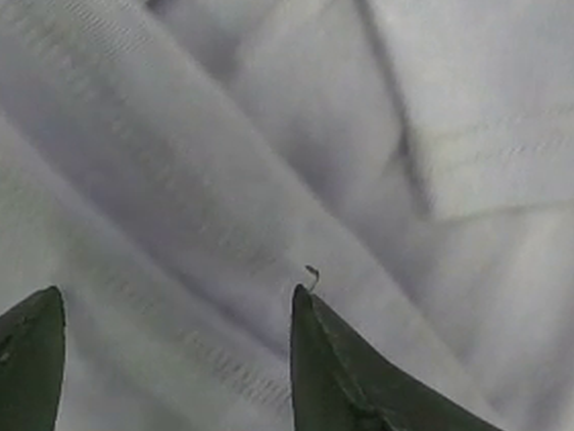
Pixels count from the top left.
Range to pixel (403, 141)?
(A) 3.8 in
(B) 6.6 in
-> B
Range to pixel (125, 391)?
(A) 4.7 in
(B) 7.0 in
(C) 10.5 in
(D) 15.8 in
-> B
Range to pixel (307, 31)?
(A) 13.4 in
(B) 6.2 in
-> B
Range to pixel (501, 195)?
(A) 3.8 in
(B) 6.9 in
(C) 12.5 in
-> B
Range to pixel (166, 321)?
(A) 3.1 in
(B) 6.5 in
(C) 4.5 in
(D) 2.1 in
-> B
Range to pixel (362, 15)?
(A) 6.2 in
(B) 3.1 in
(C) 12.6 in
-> A
